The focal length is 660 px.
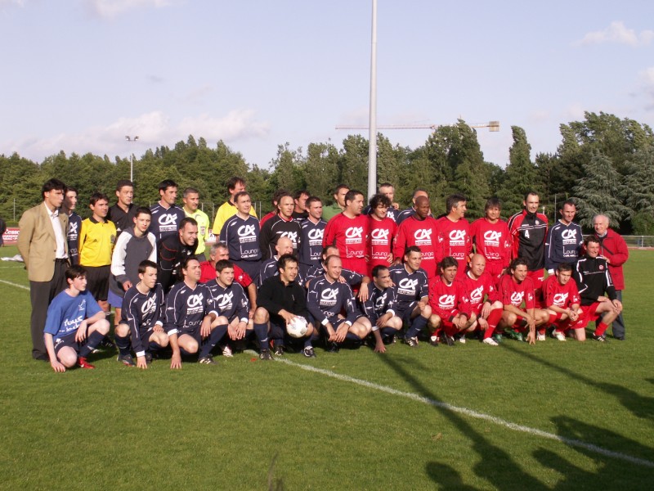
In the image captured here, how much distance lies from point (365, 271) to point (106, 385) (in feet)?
12.5

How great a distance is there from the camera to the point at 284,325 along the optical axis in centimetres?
804

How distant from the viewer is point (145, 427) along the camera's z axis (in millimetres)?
5074

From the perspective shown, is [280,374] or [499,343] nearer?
[280,374]

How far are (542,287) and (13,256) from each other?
23.9 metres

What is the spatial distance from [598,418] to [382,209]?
4.05 m

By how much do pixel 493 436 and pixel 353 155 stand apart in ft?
195

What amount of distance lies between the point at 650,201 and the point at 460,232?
50555mm

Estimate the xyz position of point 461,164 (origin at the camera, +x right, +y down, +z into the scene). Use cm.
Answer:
(1152, -690, 5641)

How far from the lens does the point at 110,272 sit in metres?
8.37

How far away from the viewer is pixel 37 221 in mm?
7332

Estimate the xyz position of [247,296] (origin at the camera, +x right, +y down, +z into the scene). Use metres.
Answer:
(-1.05, 0.67, 8.66)

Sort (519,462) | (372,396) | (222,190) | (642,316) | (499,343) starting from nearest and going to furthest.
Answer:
1. (519,462)
2. (372,396)
3. (499,343)
4. (642,316)
5. (222,190)

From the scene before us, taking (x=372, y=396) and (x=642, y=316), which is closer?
(x=372, y=396)

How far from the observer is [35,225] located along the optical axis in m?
7.32

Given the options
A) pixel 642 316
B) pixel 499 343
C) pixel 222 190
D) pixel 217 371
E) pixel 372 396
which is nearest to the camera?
pixel 372 396

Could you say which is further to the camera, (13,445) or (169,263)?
(169,263)

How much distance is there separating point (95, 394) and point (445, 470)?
3.42 m

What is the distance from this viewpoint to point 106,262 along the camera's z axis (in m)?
8.49

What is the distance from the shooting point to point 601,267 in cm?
945

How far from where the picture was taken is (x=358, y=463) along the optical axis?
4344 millimetres

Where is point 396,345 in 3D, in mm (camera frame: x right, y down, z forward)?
(922, 1321, 8688)

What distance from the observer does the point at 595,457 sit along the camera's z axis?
4.48m
